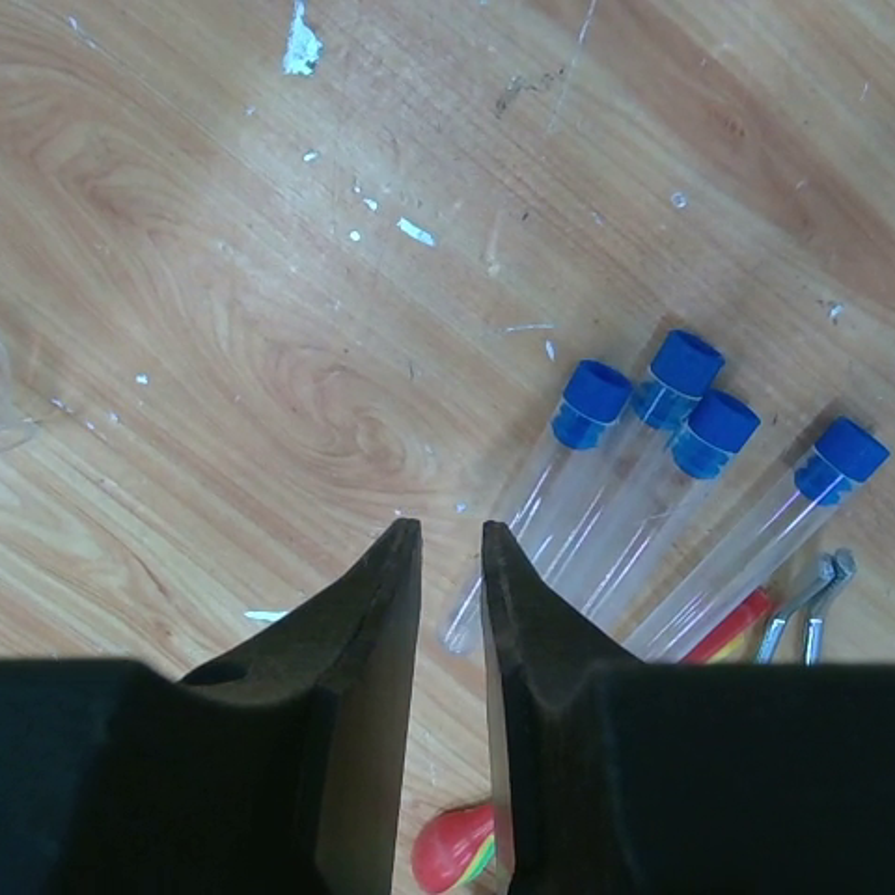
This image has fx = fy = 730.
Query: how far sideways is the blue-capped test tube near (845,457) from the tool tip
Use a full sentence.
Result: The lateral shift required before the jaws line up with the blue-capped test tube near (845,457) is 82 millimetres to the right.
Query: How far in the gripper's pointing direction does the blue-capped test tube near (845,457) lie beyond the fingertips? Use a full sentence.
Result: The along-axis distance from the fingertips to the blue-capped test tube near (845,457) works out to 13 millimetres.
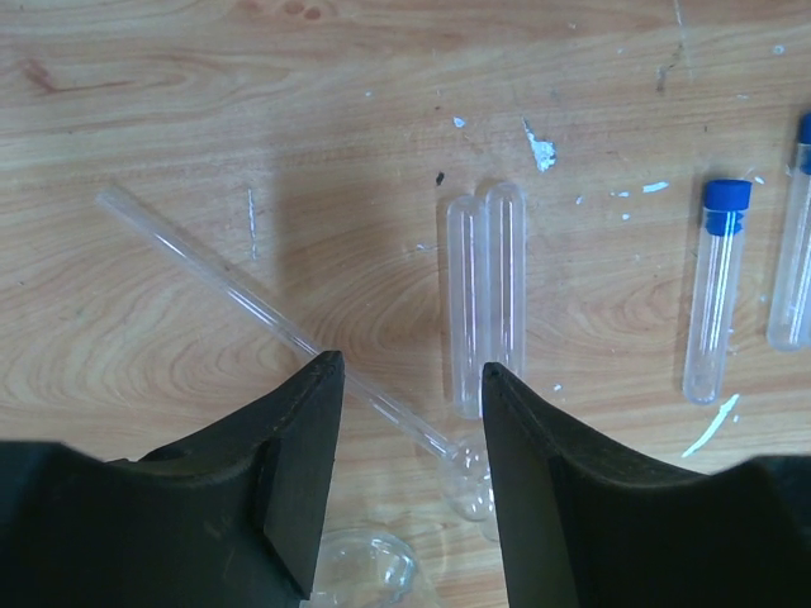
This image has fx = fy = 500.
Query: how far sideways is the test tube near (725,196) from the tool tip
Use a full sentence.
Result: The lateral shift required before the jaws line up with the test tube near (725,196) is 101 millimetres to the right.
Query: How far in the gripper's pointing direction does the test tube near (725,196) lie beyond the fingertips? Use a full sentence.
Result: The along-axis distance from the fingertips to the test tube near (725,196) works out to 51 millimetres.
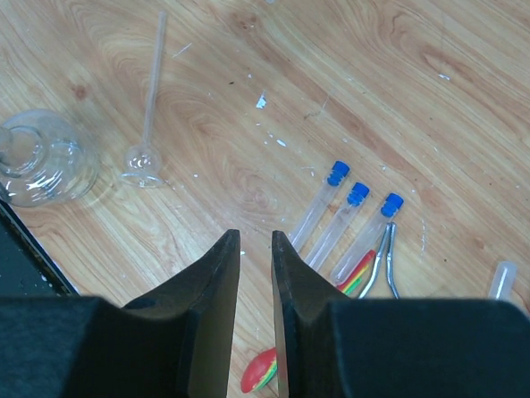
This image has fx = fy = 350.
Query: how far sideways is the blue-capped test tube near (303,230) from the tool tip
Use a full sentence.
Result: The lateral shift required before the jaws line up with the blue-capped test tube near (303,230) is 33 millimetres to the right.
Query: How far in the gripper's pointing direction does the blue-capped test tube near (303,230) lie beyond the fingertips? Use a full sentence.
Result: The along-axis distance from the fingertips to the blue-capped test tube near (303,230) works out to 79 millimetres.
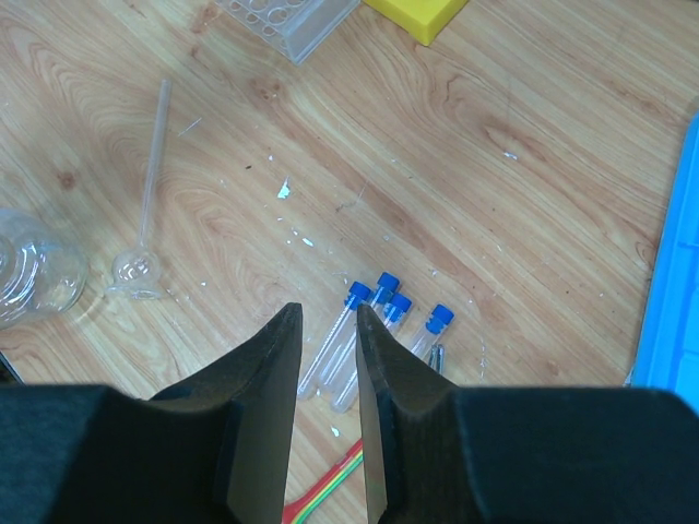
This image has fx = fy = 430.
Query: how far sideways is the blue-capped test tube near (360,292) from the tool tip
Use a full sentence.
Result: The lateral shift required before the jaws line up with the blue-capped test tube near (360,292) is 16 millimetres to the right.
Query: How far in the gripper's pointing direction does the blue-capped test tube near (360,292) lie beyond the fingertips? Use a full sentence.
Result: The along-axis distance from the fingertips to the blue-capped test tube near (360,292) works out to 79 millimetres.
